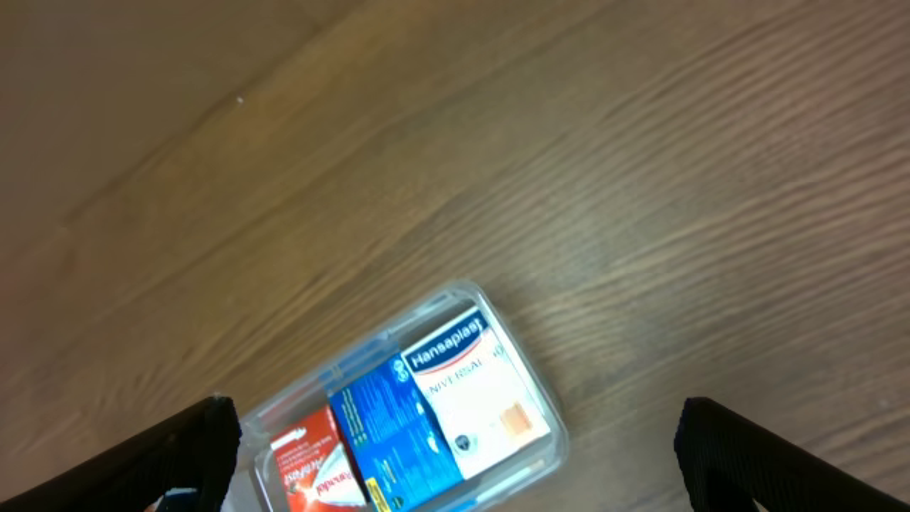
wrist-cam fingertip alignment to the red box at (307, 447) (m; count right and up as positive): -0.13, -0.25
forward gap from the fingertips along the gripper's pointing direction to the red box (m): 0.22
